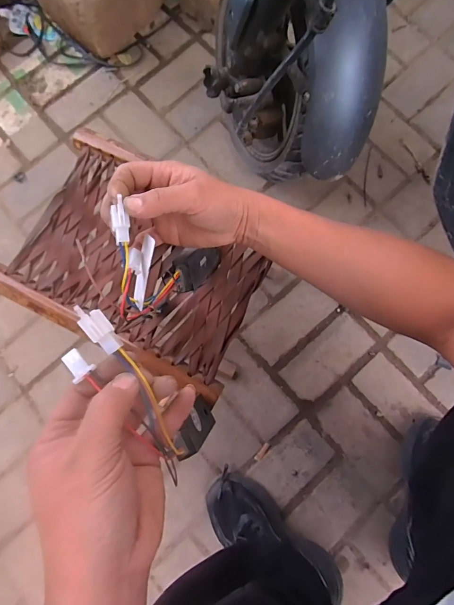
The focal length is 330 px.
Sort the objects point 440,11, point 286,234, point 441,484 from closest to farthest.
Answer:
point 286,234 < point 441,484 < point 440,11

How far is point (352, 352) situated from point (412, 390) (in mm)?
130

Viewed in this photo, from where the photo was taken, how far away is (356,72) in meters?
0.378

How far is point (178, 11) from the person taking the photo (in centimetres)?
75.3

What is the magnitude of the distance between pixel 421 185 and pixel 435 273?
493 mm

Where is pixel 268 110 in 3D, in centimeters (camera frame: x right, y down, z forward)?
(6.4, -29.5, 48.6)

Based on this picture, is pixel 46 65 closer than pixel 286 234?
No

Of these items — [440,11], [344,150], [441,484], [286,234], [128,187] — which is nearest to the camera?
[128,187]

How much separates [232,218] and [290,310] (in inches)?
16.13

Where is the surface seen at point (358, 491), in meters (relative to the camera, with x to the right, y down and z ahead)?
(0.245, 0.345, 0.636)

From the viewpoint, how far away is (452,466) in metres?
0.334

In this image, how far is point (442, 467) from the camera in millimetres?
346

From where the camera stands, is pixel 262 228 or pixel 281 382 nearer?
pixel 262 228

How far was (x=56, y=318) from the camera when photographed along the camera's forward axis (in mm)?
408

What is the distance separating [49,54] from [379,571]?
1.281 metres

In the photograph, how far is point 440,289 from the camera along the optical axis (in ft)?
0.918

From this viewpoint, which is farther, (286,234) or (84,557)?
(286,234)

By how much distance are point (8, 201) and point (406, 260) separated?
812 mm

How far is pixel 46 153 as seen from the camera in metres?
0.750

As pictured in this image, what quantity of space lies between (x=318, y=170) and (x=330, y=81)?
11.5 centimetres

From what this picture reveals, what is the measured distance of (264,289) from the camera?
2.266ft

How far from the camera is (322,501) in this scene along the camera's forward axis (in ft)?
2.076

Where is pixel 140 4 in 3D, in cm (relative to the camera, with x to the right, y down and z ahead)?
(-19.3, -67.1, 70.9)
